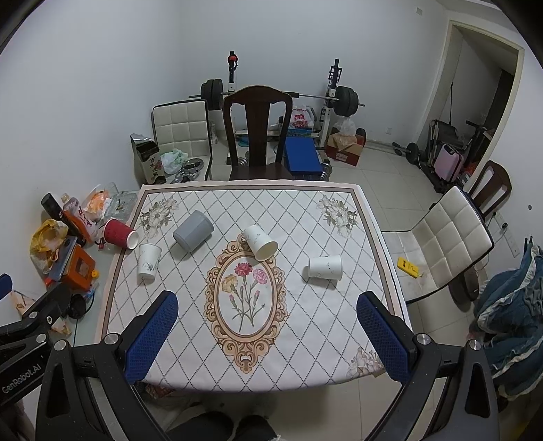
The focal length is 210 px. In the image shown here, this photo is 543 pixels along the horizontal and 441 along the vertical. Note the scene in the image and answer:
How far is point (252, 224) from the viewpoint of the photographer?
68.6 cm

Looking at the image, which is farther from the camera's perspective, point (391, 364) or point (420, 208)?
point (420, 208)

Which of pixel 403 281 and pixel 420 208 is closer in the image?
pixel 403 281

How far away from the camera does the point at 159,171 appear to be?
1.166m

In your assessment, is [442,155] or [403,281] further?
[442,155]

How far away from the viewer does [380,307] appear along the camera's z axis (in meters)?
0.088

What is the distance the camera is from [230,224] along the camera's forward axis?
26.81 inches

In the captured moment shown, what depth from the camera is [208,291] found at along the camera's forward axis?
20.98 inches

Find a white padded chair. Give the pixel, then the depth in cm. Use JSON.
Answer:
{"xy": [446, 238], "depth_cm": 83.0}

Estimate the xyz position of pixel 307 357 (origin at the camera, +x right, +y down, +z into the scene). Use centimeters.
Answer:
(8.8, 32.7, 43.4)

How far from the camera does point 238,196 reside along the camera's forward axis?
764 millimetres

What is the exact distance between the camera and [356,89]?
199.3 cm

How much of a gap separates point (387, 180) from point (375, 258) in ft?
6.178

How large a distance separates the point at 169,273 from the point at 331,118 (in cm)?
220.7

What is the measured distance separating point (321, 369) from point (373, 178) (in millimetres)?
2152

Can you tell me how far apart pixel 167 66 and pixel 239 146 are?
127.7cm

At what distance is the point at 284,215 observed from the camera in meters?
0.719

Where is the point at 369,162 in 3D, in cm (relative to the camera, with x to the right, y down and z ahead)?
(118.4, -71.4, 233.4)
